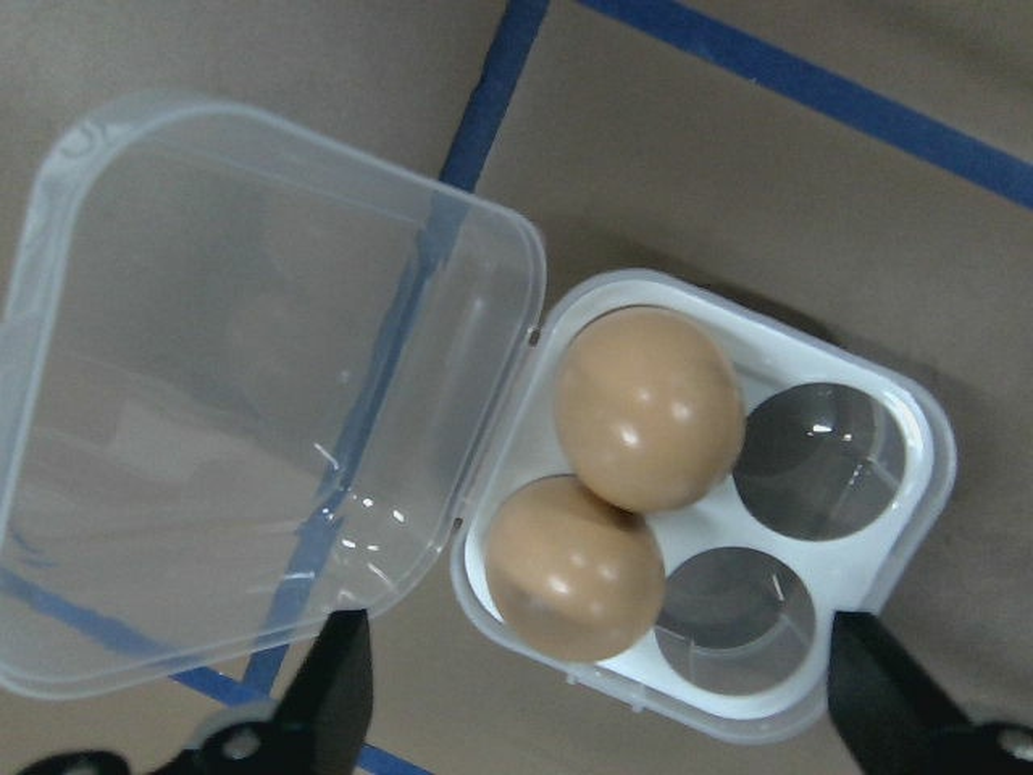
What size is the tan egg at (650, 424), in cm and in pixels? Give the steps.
True span ≈ 4.4 cm
Opposite edges: (628, 309), (667, 508)
Apparent span = √((667 - 628)² + (508 - 309)²) = 203 px
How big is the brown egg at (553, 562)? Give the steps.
True span ≈ 4.1 cm
Opposite edges: (492, 526), (653, 621)
Apparent span = √((653 - 492)² + (621 - 526)²) = 187 px
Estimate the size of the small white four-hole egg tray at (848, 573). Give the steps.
True span ≈ 10.7 cm
Opposite edges: (494, 424), (887, 594)
Apparent span = √((887 - 494)² + (594 - 424)²) = 428 px
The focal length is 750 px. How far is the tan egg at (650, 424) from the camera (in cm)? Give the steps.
Depth = focal length · true span / apparent span = 750 · 4.4 / 203 = 16.3 cm
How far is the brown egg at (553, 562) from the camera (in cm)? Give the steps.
Depth = focal length · true span / apparent span = 750 · 4.1 / 187 = 16.4 cm
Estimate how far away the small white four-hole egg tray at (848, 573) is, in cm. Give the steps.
Depth = focal length · true span / apparent span = 750 · 10.7 / 428 = 18.7 cm
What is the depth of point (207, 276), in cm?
21.0
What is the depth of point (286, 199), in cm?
20.9
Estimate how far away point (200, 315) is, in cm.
21.4
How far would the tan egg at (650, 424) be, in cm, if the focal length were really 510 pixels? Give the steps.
Depth = focal length · true span / apparent span = 510 · 4.4 / 203 = 11.1 cm
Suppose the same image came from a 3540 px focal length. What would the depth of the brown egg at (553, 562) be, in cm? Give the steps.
Depth = focal length · true span / apparent span = 3540 · 4.1 / 187 = 77.6 cm
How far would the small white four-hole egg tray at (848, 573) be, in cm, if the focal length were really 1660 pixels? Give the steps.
Depth = focal length · true span / apparent span = 1660 · 10.7 / 428 = 41.5 cm
